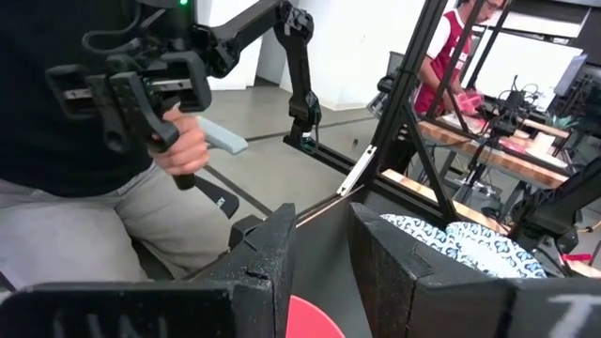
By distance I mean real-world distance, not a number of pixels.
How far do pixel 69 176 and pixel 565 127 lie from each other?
292.1 cm

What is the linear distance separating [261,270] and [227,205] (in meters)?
0.974

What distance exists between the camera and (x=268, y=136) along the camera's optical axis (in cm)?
382.4

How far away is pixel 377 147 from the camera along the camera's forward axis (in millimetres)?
785

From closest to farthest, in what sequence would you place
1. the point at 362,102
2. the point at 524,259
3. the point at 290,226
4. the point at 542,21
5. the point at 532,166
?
the point at 290,226 < the point at 524,259 < the point at 532,166 < the point at 542,21 < the point at 362,102

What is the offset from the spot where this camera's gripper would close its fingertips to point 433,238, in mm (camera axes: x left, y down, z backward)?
(-259, 121, -501)

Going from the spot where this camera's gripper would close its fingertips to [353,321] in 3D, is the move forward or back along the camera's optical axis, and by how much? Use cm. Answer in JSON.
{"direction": "forward", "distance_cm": 30.7}

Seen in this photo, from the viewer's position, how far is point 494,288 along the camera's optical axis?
0.038 meters

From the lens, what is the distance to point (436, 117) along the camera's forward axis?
2.053 m

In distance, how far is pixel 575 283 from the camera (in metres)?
0.036

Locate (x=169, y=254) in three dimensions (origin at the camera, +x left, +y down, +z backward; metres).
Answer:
(0.358, 0.238, -0.848)

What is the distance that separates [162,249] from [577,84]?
351.7 cm

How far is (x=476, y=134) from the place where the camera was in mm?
1822

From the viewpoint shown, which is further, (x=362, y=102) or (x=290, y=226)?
(x=362, y=102)

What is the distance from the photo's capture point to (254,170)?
2.925m

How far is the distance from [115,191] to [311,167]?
2.559m

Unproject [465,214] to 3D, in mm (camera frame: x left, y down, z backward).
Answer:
(-439, 119, -802)

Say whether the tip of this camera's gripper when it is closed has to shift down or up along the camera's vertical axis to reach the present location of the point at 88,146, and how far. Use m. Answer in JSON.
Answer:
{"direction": "up", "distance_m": 0.065}

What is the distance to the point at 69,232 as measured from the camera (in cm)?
65.8

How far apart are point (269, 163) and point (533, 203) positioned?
2643mm

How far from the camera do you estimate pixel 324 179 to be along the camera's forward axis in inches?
120.98

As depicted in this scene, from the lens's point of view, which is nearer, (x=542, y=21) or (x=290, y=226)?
(x=290, y=226)

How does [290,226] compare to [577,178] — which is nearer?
[290,226]

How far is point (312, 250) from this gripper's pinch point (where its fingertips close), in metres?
0.438

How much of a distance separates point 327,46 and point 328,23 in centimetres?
34.6

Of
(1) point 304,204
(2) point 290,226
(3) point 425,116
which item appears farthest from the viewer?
(1) point 304,204

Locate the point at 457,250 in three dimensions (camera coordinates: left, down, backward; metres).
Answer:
(-0.300, 0.153, -0.573)
